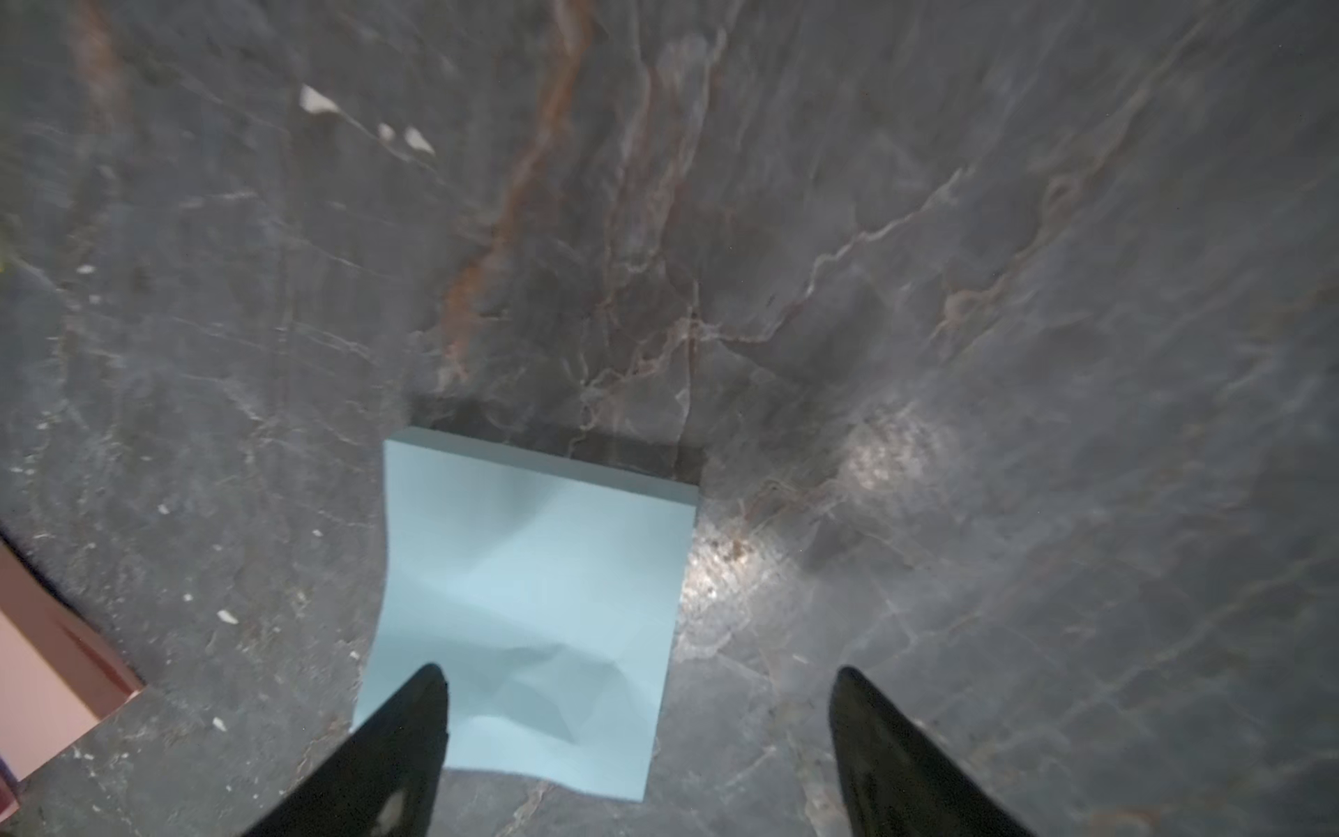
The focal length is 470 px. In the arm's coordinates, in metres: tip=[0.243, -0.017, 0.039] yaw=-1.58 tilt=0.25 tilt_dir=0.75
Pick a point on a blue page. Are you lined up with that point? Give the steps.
Blue page: at (537, 550)
Spot straight below the gripper: (666, 600)
Error right in the picture ≈ -0.035 m
Error up in the picture ≈ 0.009 m
Picture right, in the arm's axes = (cos(yaw), sin(yaw)) = (cos(-1.58), sin(-1.58)) = (-0.009, -1.000)
Picture up, in the arm's axes = (-sin(yaw), cos(yaw)) = (1.000, -0.009)
Move = error right × picture right + error up × picture up = -0.035 × (-0.009, -1.000) + 0.009 × (1.000, -0.009) = (0.009, 0.035) m
Goal = tip + move = (0.243, -0.017) + (0.009, 0.035) = (0.252, 0.018) m
Length of the move = √(0.009² + 0.035²) = 0.036 m
Lined up (within 0.02 m)? 0.036 ≥ 0.02, so no
